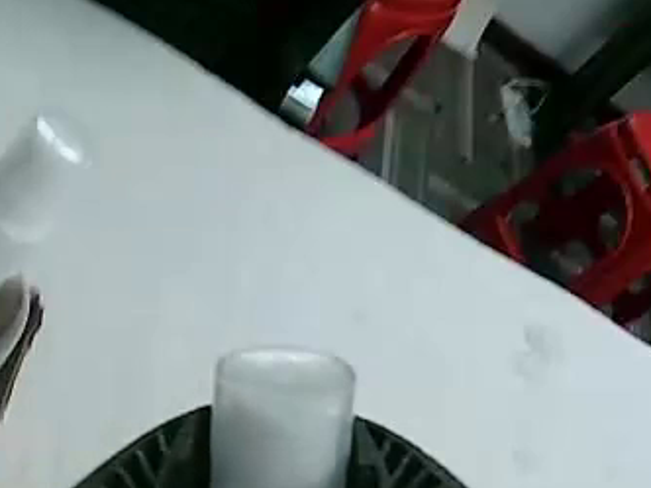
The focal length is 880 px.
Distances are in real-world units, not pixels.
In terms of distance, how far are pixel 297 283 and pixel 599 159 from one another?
4.180 feet

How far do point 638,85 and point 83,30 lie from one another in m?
1.902

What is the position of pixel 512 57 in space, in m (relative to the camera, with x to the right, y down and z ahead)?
(0.458, -0.453, 2.212)

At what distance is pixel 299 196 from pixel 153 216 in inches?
3.84

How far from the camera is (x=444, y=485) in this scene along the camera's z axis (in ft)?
0.379

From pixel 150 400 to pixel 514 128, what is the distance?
1758 mm

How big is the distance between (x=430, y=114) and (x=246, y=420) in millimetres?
1797

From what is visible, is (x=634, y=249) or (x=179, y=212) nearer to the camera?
(x=179, y=212)

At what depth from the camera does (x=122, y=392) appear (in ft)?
1.257

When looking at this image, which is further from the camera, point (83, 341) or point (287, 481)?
point (83, 341)

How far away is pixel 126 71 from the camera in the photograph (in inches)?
19.08

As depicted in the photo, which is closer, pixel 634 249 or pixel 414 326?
pixel 414 326

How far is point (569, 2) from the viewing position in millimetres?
2210

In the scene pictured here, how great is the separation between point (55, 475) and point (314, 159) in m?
0.254

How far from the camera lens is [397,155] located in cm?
174.7

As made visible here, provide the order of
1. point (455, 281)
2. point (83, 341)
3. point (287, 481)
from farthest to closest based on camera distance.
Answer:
point (455, 281) → point (83, 341) → point (287, 481)

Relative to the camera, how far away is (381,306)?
0.500 metres

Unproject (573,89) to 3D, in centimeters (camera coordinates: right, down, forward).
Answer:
(60.6, -37.6, 219.9)

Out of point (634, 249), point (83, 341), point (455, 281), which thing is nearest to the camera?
point (83, 341)

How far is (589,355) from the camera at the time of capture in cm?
59.6

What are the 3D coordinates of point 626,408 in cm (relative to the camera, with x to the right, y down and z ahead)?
(20.2, 11.0, 58.4)

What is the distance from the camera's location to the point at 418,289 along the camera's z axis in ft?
1.730

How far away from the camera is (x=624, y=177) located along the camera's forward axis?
1591 millimetres
